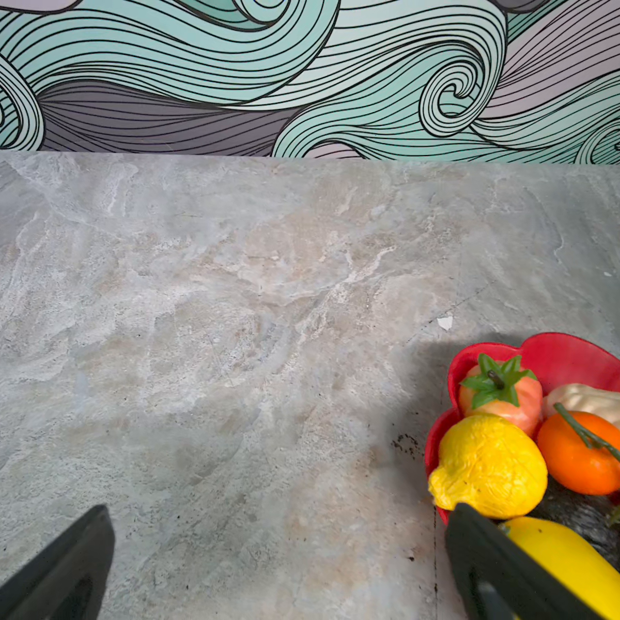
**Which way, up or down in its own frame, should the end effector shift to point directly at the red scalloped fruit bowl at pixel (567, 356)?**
Move the gripper down.

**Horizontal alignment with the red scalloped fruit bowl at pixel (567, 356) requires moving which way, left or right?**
The red scalloped fruit bowl at pixel (567, 356)? right.

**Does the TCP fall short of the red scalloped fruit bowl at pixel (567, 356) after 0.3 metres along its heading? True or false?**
False

